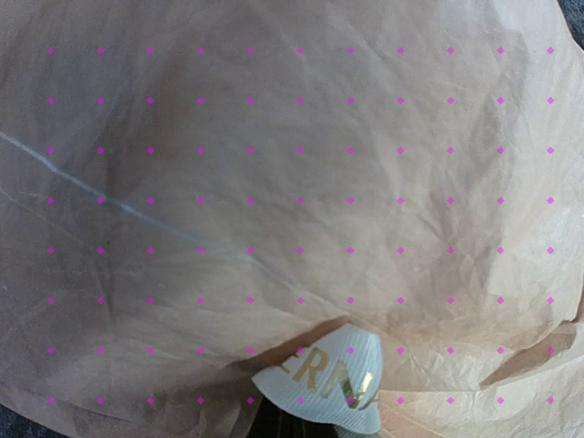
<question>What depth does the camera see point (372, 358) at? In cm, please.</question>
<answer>6.8 centimeters</answer>
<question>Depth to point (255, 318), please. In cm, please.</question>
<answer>7.6 centimeters</answer>
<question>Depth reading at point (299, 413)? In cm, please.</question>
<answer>6.4 centimeters</answer>
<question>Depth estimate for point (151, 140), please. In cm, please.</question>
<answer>6.1 centimeters</answer>
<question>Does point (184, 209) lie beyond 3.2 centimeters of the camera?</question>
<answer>yes</answer>
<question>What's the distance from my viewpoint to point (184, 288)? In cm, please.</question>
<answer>7.2 centimeters</answer>
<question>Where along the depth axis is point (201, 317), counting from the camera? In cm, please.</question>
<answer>7.5 centimeters</answer>
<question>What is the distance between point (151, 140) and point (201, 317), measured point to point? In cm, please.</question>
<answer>4.4 centimeters</answer>
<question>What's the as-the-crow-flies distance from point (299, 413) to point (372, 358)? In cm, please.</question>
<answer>2.2 centimeters</answer>
